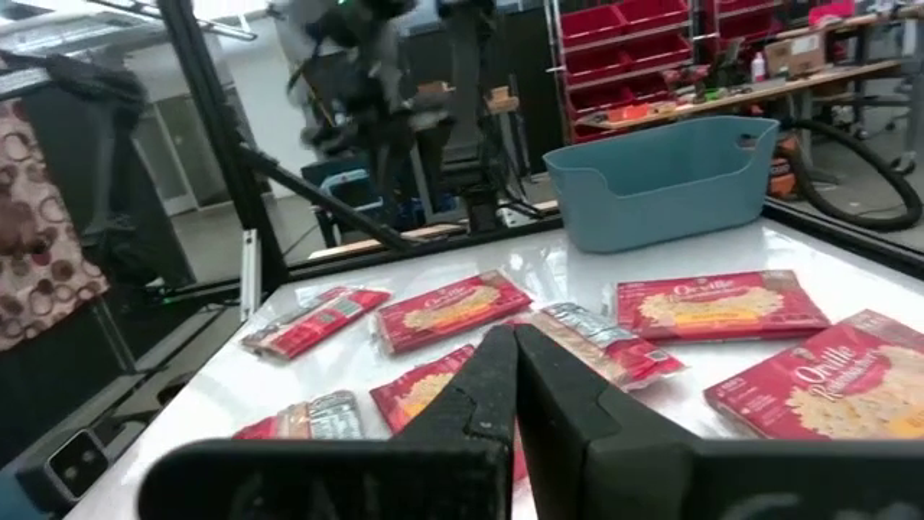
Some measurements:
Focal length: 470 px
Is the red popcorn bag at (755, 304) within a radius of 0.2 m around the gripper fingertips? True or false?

false

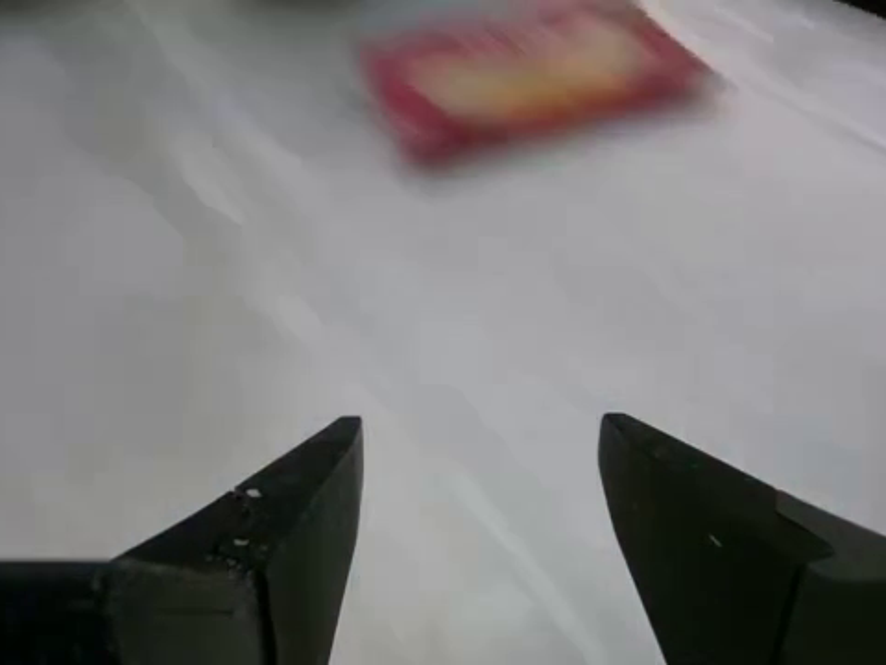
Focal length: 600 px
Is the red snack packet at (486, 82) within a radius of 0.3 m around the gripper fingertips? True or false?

true

